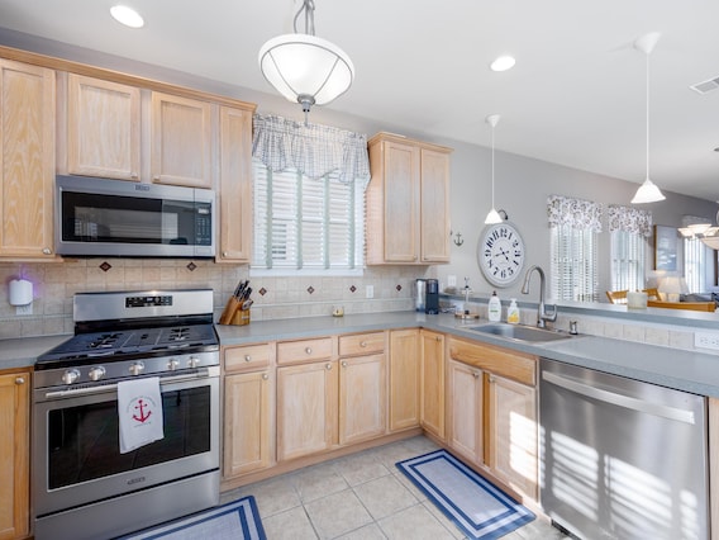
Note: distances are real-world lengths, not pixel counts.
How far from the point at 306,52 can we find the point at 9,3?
6.32 feet

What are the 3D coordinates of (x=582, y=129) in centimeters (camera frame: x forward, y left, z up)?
(343, -228, 143)

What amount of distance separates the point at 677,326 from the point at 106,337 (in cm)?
310

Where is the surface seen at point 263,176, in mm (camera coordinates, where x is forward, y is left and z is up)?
(2734, 766, 748)

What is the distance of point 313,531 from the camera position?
5.85 ft

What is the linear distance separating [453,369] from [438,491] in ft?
2.45

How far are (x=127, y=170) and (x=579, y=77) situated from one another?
3151mm

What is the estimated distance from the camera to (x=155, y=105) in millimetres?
2124

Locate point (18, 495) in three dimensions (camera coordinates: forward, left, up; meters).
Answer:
(1.61, 1.60, -1.06)

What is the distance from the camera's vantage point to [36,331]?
2.07 meters

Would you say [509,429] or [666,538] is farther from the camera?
[509,429]

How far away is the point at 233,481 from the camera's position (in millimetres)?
2100

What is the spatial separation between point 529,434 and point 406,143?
2.37 metres

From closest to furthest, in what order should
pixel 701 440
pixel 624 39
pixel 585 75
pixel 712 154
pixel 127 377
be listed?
pixel 701 440
pixel 127 377
pixel 624 39
pixel 585 75
pixel 712 154

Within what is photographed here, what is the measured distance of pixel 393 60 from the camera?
230 cm

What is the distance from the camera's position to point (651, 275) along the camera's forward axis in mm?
5610

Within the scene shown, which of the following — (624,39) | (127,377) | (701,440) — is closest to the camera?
(701,440)

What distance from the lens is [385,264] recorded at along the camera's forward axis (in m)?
2.97

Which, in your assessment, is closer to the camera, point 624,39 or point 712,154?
point 624,39

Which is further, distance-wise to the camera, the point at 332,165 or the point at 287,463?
the point at 332,165

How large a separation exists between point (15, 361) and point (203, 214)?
1155 mm

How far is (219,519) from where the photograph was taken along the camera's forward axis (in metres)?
1.87

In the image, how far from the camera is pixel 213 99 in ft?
7.47
